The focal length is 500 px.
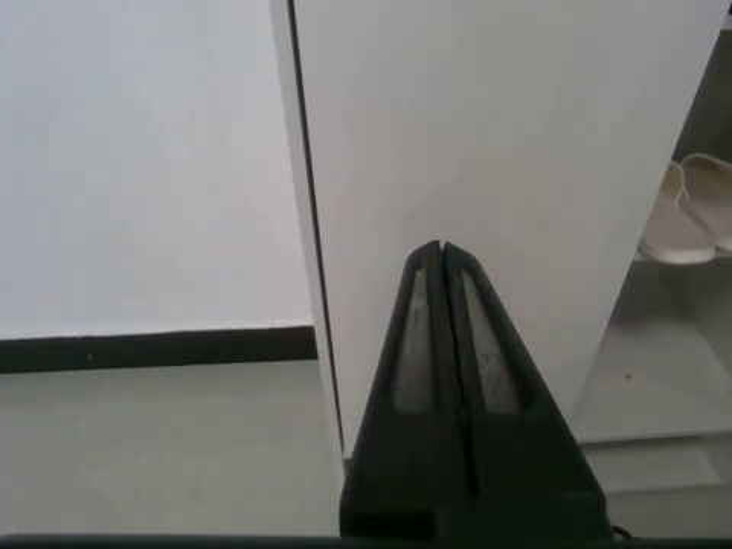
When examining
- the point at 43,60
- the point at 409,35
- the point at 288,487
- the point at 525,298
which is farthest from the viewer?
the point at 288,487

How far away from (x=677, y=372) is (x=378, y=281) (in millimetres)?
436

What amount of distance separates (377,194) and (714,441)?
1.848ft

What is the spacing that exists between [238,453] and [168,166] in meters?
0.36

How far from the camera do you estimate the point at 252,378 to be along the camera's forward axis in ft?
2.40

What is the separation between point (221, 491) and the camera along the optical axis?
613 mm

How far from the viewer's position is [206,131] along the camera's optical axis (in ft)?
1.77

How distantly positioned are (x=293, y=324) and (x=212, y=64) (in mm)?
356

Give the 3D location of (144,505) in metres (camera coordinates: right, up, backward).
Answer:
(-0.263, -0.276, -0.606)

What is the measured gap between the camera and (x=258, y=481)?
2.033 feet

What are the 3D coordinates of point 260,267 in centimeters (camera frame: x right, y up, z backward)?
(-13.6, 0.9, -65.8)

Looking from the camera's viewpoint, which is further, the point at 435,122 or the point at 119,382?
the point at 119,382

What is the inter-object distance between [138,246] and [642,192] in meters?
0.56

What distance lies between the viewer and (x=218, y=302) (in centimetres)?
69.3

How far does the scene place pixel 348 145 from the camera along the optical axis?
0.27 meters

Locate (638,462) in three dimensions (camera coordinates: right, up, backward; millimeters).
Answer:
(344, -238, -600)

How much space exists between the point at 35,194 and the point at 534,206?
0.55m

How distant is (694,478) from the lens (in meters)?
0.58

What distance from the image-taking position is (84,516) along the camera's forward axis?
0.60 m

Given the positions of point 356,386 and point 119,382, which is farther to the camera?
point 119,382

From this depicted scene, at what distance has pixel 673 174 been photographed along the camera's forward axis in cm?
46.1

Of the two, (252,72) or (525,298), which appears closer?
(525,298)

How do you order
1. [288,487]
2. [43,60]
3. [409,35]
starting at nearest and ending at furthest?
[409,35] → [43,60] → [288,487]
